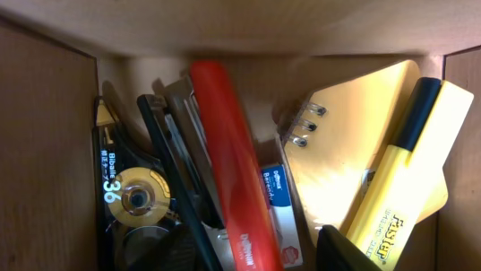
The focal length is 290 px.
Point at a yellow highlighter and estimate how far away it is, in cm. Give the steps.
Pixel: (418, 148)
Endpoints: (381, 161), (432, 185)
Size in pixels = sqrt((432 - 381)**2 + (185 - 161)**2) = 56 px
Physical size ~ 2.3 cm
Distance from the camera = focal length * physical size / size in pixels = 290 * 2.3 / 56 = 11.9 cm
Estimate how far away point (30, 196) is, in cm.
9.0
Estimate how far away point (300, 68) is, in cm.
14.6
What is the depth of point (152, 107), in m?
0.125
